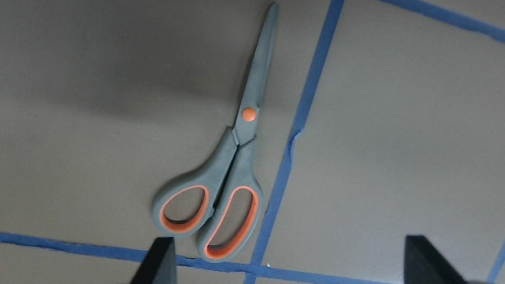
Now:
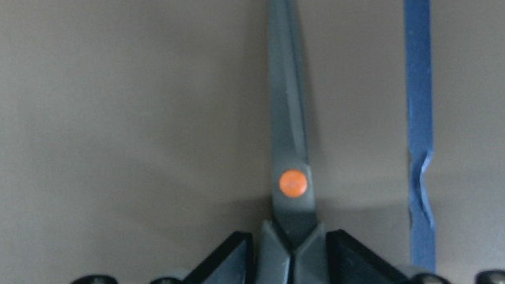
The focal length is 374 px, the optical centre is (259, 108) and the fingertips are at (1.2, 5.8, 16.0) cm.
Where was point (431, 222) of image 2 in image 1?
[291, 162]
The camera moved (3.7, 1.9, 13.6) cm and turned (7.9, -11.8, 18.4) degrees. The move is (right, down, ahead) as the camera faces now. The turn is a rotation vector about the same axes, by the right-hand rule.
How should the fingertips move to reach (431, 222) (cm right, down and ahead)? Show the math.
In image 1: (291, 162)
Lens distortion: small
Without the rotation = (291, 162) rotated by (-7.9, 11.8, -18.4) degrees = (398, 192)
Shift in x = 398 - 431 = -33 px
Pixels from centre = 398 - 259 = 139 px
Depth = (focal length × move right - pixels from centre × move ahead) / shift = (374 × 3.7 - 139 × 13.6) / (-33) = (1383.8 - 1890.4) / (-33) = -506.6 / (-33) = 15.4 cm
Right of the camera = (x - centre x) × depth / focal length = (431 - 259) × 15.4 / 374 = 7.1 cm
Down from the camera = (y - centre y) × depth / focal length = (222 - 108) × 15.4 / 374 = 4.7 cm
Offset = (right, down, depth) - fingertips = (7.1, 4.7, 15.4) - (1.2, 5.8, 16.0) = (5.9, -1.1, -0.6) cm
Would closing now pinch that exact spot? no
